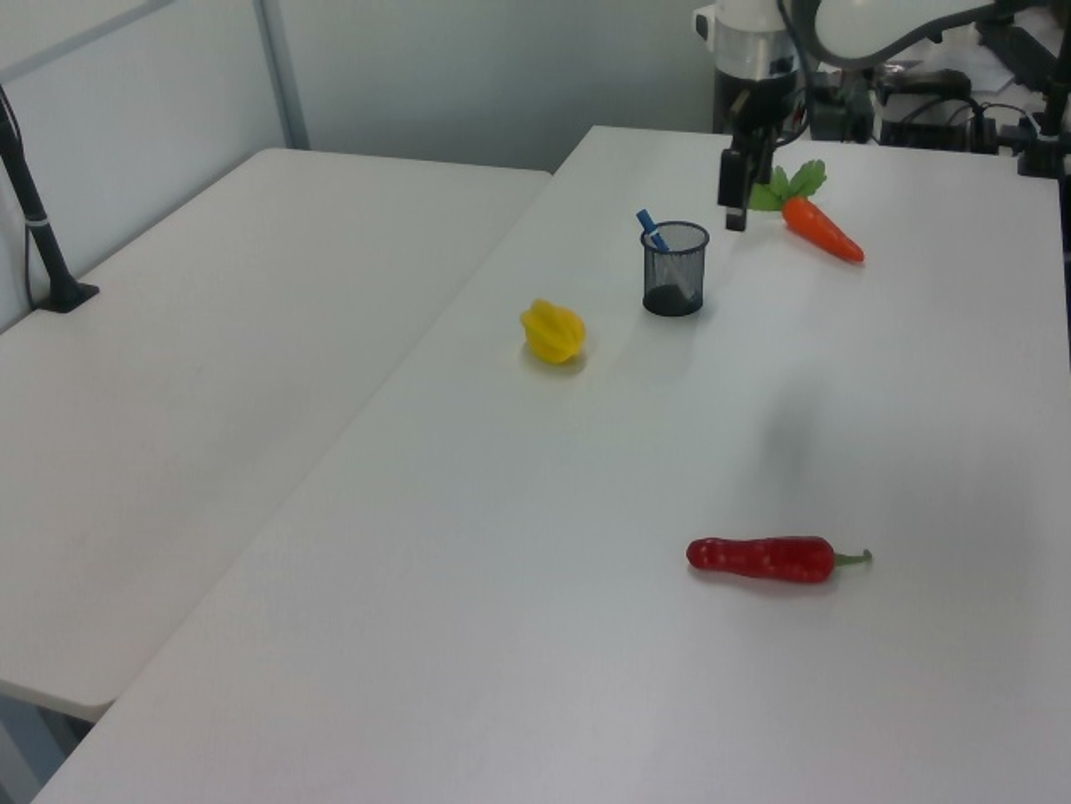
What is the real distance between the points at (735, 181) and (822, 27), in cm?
21.2
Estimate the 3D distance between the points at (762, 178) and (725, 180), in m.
0.135
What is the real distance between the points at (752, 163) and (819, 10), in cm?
23.7
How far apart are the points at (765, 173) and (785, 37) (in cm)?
21.2
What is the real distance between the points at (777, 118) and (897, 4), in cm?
21.0
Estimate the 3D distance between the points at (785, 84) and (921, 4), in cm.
19.2
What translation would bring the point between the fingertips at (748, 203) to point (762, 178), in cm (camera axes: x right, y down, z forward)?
1.9, -3.2, 2.2
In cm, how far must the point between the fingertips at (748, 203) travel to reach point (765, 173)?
4.5
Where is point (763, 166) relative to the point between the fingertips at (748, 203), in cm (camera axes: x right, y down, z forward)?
1.9, -4.2, 1.1
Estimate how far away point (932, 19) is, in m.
0.802
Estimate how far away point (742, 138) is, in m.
1.013
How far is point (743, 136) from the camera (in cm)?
101.1
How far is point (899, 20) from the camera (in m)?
0.802
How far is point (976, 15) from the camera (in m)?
0.797
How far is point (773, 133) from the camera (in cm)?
104.5
